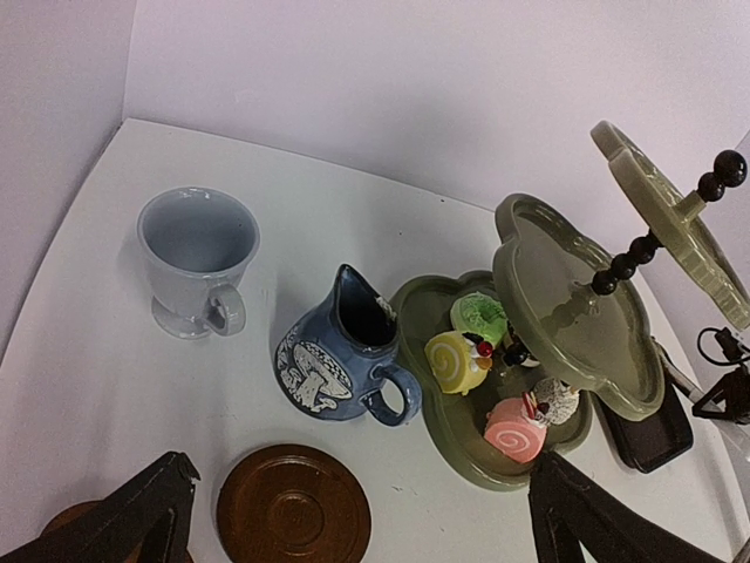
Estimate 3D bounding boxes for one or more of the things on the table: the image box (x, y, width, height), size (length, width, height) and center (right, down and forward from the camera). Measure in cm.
blue ceramic pitcher: [274, 265, 148, 161], [10.5, 7.6, 8.5], [-1.9, 6.3, 30.3] cm
light blue glass mug: [137, 188, 123, 151], [9.7, 8.5, 9.6], [-13.8, 0.1, 28.0] cm

